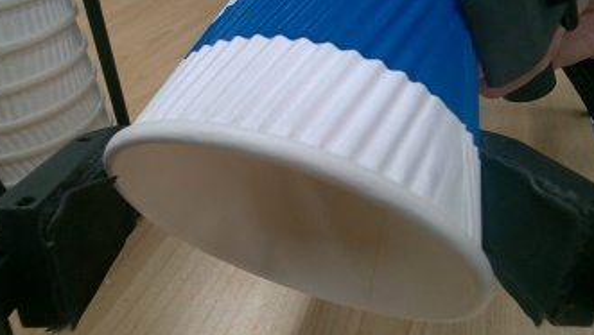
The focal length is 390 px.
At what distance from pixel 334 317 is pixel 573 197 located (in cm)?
12.4

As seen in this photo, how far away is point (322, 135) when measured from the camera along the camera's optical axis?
0.046 metres

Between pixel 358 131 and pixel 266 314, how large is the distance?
0.138 meters

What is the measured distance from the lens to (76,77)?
16.1 centimetres

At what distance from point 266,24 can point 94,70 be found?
0.151 m

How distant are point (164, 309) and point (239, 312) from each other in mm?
33

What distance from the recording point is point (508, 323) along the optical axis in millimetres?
168

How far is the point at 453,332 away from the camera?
16.4cm

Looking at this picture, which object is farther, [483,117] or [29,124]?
[483,117]

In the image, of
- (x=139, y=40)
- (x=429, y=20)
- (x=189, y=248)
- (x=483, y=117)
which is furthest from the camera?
(x=139, y=40)

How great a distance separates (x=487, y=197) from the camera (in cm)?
7.6

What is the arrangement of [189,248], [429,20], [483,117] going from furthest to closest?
[483,117]
[189,248]
[429,20]

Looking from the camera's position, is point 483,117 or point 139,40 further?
point 139,40

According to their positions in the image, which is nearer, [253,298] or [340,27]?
[340,27]

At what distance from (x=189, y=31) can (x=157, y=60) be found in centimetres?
7.3

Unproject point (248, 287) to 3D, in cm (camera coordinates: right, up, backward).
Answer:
(-2.2, -5.4, -17.6)

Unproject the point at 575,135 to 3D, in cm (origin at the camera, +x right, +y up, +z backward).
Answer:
(18.4, 2.2, -27.2)

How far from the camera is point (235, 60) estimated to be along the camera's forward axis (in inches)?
2.16

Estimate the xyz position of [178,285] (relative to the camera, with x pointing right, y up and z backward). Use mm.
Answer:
(-54, -54, -176)

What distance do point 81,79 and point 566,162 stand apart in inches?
10.88

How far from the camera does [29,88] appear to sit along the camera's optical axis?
143 mm

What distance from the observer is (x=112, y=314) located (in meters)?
0.163

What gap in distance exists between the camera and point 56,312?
0.224 ft
